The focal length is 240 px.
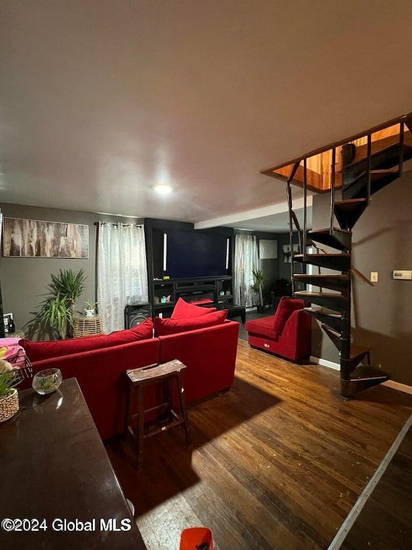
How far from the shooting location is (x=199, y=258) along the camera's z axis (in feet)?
17.9

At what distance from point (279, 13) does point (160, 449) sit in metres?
2.50

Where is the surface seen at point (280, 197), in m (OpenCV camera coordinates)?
(1.07, -1.11, 3.42)

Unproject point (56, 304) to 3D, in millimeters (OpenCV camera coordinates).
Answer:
(-2316, 460, 3689)

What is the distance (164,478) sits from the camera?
4.97ft

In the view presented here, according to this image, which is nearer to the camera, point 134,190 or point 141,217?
point 134,190

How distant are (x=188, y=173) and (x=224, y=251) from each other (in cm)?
356

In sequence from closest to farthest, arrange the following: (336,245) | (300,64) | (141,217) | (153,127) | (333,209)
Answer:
1. (300,64)
2. (153,127)
3. (333,209)
4. (336,245)
5. (141,217)

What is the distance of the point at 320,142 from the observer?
1.88 m

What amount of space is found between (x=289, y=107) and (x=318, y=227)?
198 centimetres

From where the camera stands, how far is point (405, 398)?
7.81 feet

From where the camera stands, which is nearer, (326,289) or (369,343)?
(369,343)

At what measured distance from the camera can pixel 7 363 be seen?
3.56ft

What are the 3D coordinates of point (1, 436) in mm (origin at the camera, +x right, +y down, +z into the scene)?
(-768, 607, 892)

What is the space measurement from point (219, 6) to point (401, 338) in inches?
122

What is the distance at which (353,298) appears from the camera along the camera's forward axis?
2875 mm

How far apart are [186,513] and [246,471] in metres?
0.46

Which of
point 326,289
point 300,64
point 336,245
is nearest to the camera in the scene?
point 300,64

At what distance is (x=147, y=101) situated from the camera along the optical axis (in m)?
1.36

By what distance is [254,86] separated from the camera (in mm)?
1257

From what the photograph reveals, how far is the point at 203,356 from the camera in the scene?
7.48 ft

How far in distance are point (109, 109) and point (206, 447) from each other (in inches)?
93.6

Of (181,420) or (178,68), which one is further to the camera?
(181,420)
